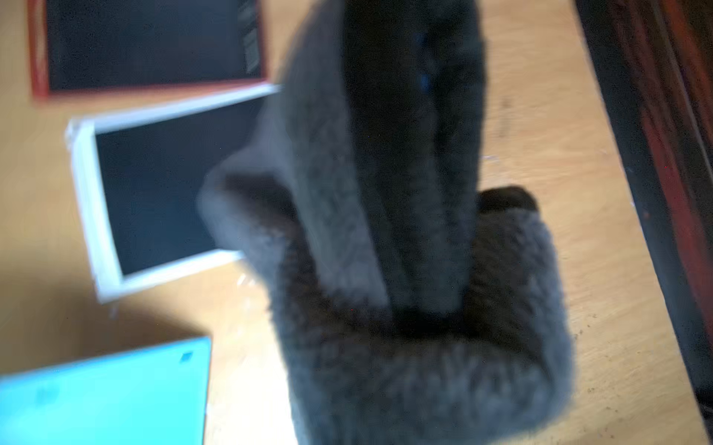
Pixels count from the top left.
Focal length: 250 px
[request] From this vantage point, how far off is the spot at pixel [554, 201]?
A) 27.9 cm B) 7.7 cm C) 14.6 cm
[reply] A
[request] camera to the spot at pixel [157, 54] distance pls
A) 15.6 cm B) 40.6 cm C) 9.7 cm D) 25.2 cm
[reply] D
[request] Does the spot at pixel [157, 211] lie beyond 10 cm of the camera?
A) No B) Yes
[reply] B
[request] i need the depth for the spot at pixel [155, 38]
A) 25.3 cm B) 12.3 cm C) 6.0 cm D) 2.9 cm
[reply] A
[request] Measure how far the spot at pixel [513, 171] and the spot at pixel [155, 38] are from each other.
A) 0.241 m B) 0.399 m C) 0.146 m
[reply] B
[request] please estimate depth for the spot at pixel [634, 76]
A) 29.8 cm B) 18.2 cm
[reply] A
